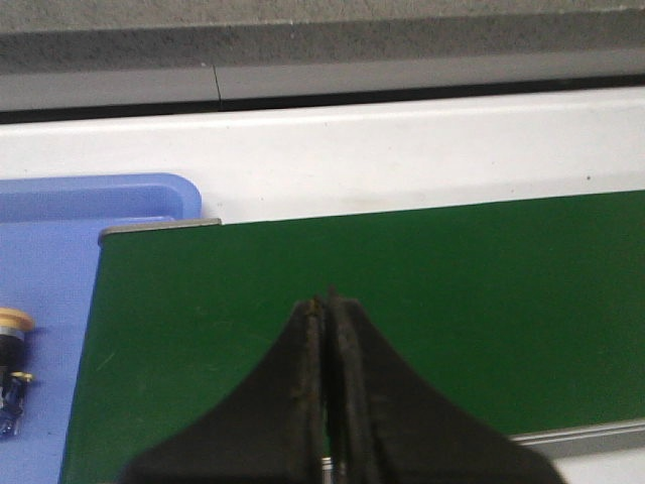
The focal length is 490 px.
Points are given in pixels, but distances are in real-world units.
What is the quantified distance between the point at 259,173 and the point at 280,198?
34 millimetres

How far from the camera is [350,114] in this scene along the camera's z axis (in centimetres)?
48.3

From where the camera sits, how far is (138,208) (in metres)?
0.400

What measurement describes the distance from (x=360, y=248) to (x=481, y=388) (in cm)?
10.7

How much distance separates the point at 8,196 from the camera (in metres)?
0.381

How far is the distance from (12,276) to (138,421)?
0.627 feet

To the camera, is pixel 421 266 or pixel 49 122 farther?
pixel 49 122

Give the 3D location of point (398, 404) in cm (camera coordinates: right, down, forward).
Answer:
(1.1, 2.7, 7.1)

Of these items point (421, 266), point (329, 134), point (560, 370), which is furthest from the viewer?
point (329, 134)

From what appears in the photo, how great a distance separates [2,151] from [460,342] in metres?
0.420

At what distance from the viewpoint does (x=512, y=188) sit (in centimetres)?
43.1

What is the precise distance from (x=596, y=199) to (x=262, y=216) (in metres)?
0.249

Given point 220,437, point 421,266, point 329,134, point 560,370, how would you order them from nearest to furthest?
1. point 220,437
2. point 560,370
3. point 421,266
4. point 329,134

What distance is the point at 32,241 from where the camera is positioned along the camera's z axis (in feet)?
1.275

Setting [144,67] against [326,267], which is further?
[144,67]

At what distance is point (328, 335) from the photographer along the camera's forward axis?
111 mm

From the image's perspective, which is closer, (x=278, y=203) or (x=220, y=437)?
(x=220, y=437)

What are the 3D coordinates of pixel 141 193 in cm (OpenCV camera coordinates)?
(-14.4, -2.1, 39.3)

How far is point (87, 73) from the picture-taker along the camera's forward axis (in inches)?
17.10

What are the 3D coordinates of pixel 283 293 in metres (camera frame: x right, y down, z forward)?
(-0.024, 0.045, 0.297)

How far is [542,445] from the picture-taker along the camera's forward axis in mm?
256

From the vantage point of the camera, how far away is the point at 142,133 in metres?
0.466

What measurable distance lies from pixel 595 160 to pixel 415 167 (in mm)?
161
